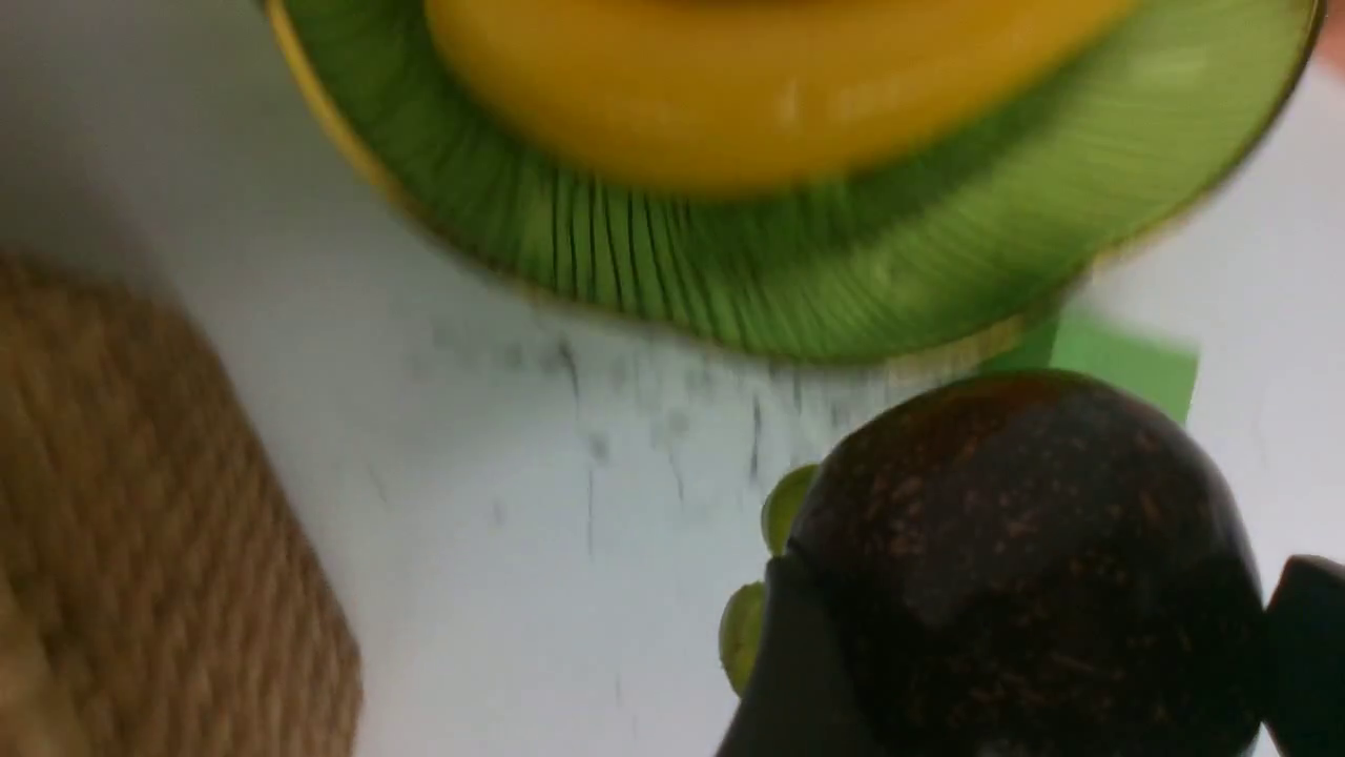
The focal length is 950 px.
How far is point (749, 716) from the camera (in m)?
0.083
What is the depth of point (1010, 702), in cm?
9.6
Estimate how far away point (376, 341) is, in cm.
22.3
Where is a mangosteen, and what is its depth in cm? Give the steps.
Location: (1019, 548)
Edges: (804, 563), (1254, 563)
Size in the image = 1254 − 804 = 450 px
Physical size ≈ 5.2 cm
Distance from the camera = focal length × physical size ÷ size in the image = 950 × 5.2 ÷ 450 = 11.0 cm
